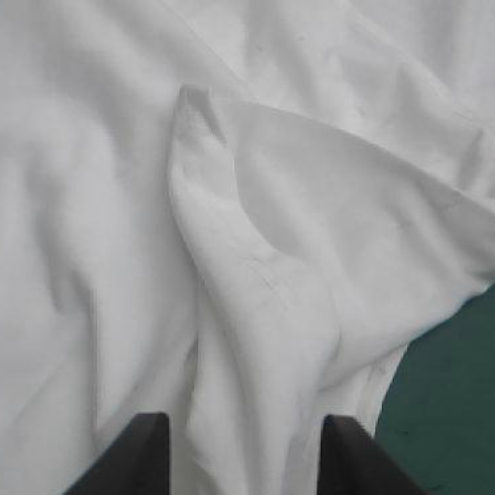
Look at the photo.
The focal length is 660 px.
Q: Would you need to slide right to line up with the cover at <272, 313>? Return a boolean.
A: true
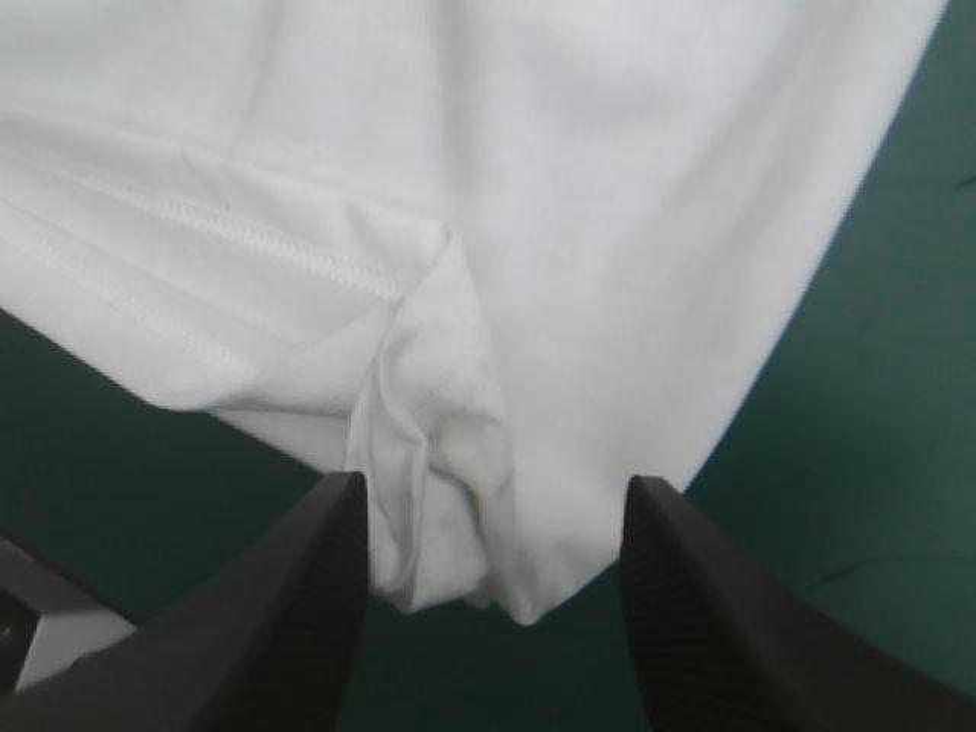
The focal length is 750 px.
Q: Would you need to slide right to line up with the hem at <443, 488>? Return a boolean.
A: false
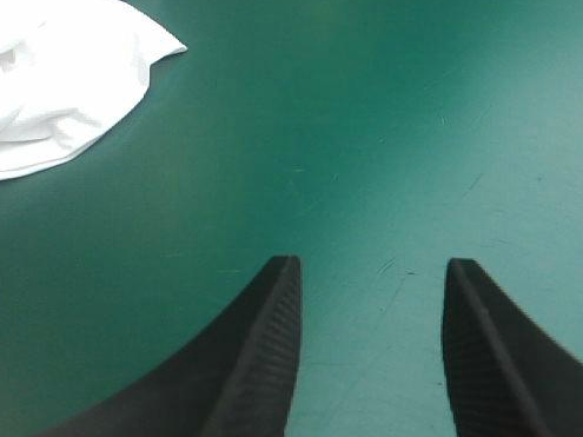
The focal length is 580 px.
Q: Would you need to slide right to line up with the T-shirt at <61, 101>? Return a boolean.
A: false
